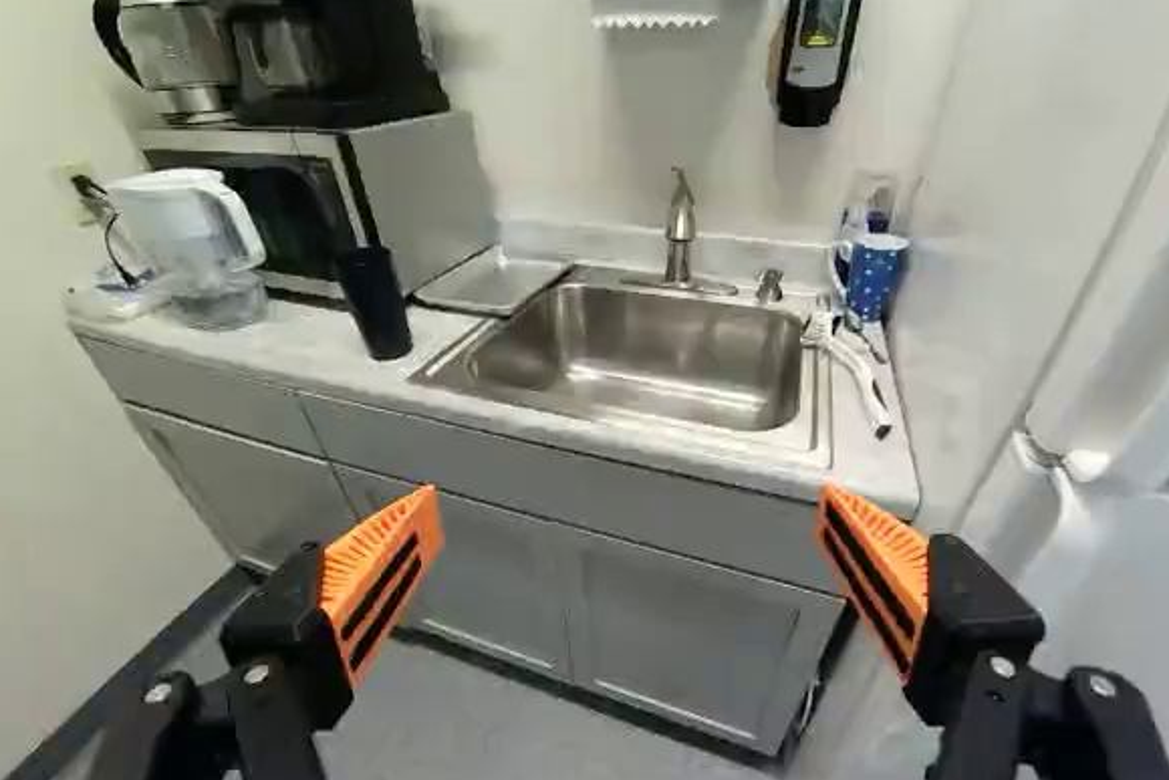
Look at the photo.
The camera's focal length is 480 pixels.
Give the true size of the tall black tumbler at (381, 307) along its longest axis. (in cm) Around 18.7 centimeters.
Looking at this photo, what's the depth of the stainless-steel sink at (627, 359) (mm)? Around 1128 millimeters.
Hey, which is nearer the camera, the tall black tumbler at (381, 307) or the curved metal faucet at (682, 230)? The tall black tumbler.
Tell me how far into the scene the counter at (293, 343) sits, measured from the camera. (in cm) Around 87.1 centimeters.
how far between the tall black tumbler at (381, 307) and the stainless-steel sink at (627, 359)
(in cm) Around 53.7 centimeters.
